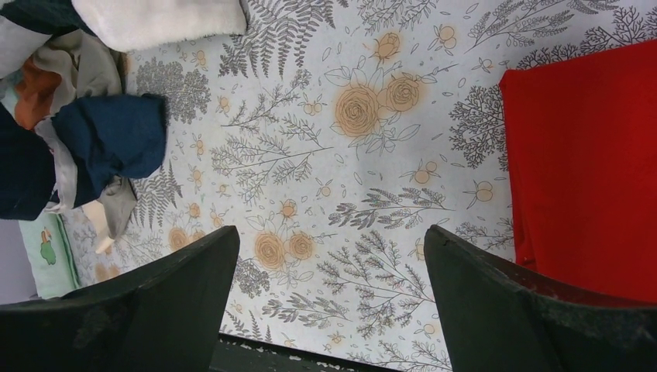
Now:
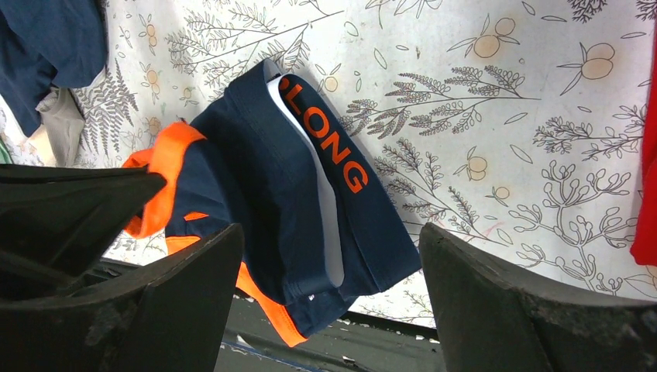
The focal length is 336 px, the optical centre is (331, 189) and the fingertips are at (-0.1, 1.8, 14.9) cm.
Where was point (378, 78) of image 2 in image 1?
[356, 190]
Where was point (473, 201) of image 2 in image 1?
[421, 274]
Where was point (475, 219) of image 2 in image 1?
[423, 287]
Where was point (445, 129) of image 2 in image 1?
[400, 225]
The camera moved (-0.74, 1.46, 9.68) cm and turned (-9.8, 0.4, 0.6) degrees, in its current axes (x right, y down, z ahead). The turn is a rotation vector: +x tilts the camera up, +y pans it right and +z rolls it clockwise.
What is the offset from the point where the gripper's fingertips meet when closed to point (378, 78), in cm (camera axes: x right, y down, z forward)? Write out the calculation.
In image 1: (356, 190)
Lens distortion: small
With the camera's turn undone = (356, 190) rotated by (9.8, -0.4, -0.6) degrees = (354, 132)
Shift in y = 132 - 78 = 54 px
Pixels from centre = 132 - 189 = -57 px
Depth = (focal length * move down - pixels from centre * move ahead) / shift = (336 * 1.46 - (-57) * 9.68) / 54 = (490.56 - (-551.76)) / 54 = 1042.32 / 54 = 19.3 cm
Right of the camera = (x - centre x) * depth / focal length = (378 - 331) * 19.3 / 336 = 2.7 cm
Down from the camera = (y - centre y) * depth / focal length = (78 - 189) * 19.3 / 336 = -6.4 cm
Offset = (right, down, depth) - fingertips = (2.7, -6.4, 19.3) - (-0.1, 1.8, 14.9) = (2.8, -8.2, 4.4) cm
Between the fingers? no
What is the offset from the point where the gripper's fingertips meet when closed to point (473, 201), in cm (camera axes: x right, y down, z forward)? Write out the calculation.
In image 1: (421, 274)
Lens distortion: small
With the camera's turn undone = (421, 274) rotated by (9.8, -0.4, -0.6) degrees = (417, 214)
Shift in x = 417 - 473 = -56 px
Pixels from centre = 417 - 331 = 86 px
Depth = (focal length * move right - pixels from centre * move ahead) / shift = (336 * (-0.74) - 86 * 9.68) / (-56) = (-248.64 - 832.48) / (-56) = -1081.12 / (-56) = 19.3 cm
Right of the camera = (x - centre x) * depth / focal length = (473 - 331) * 19.3 / 336 = 8.2 cm
Down from the camera = (y - centre y) * depth / focal length = (201 - 189) * 19.3 / 336 = 0.7 cm
Offset = (right, down, depth) - fingertips = (8.2, 0.7, 19.3) - (-0.1, 1.8, 14.9) = (8.3, -1.1, 4.4) cm
Between the fingers? no
